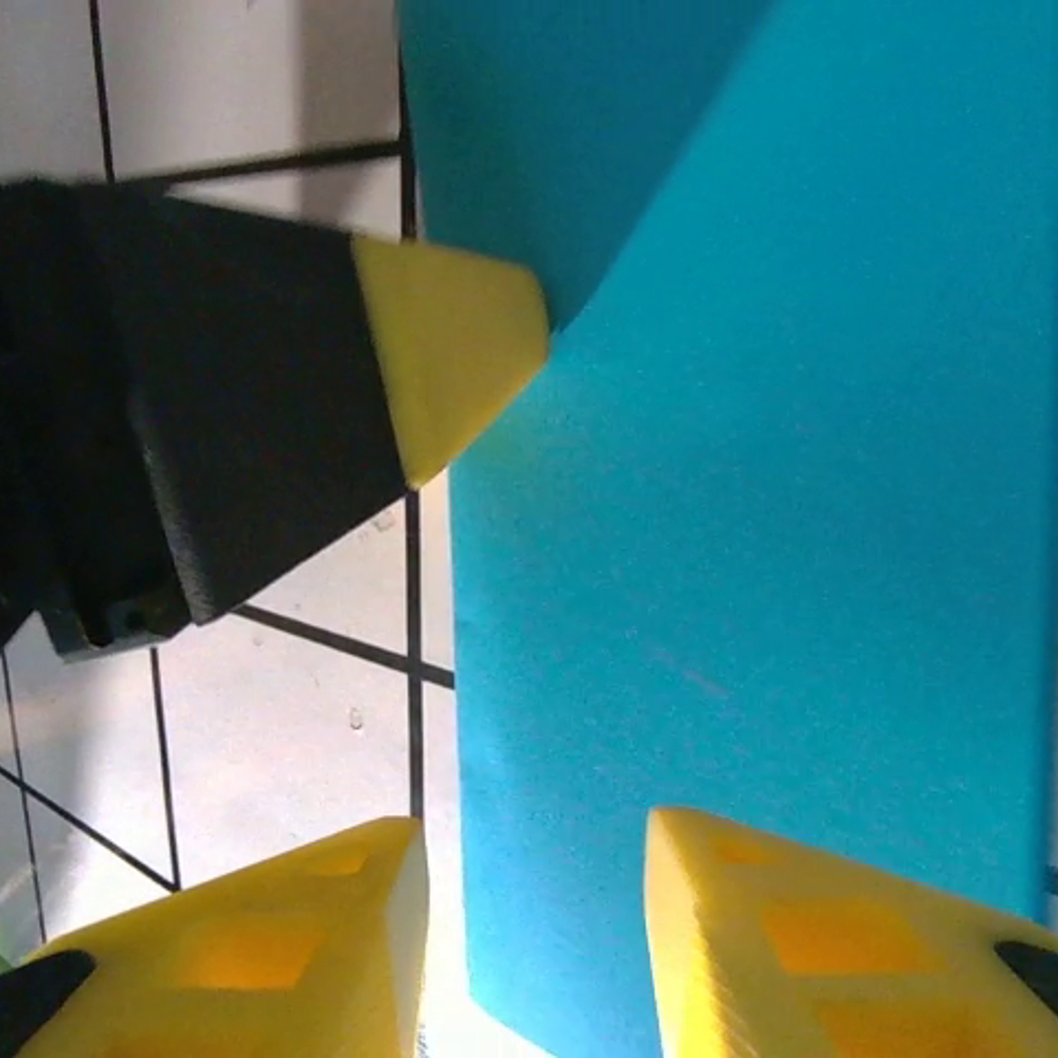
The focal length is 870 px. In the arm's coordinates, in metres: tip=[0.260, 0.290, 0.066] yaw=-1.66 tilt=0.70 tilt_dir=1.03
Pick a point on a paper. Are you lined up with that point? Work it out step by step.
Paper: pixel (779, 488)
Spot straight below the gripper: (746, 703)
Offset right in the picture ≈ 0.005 m
Offset up in the picture ≈ 0.035 m
Picture right, in the arm's axes = (cos(yaw), sin(yaw)) = (cos(-1.66), sin(-1.66)) = (-0.089, -0.996)
Picture up, in the arm's axes = (-sin(yaw), cos(yaw)) = (0.996, -0.089)
Move = offset right × picture right + offset up × picture up = 0.005 × (-0.089, -0.996) + 0.035 × (0.996, -0.089) = (0.034, -0.008) m
Goal = tip + move = (0.260, 0.290) + (0.034, -0.008) = (0.294, 0.282) m
Distance to move = √(0.034² + (-0.008)²) = 0.035 m
Lined up (within 0.02 m)? 0.035 ≥ 0.02, so no
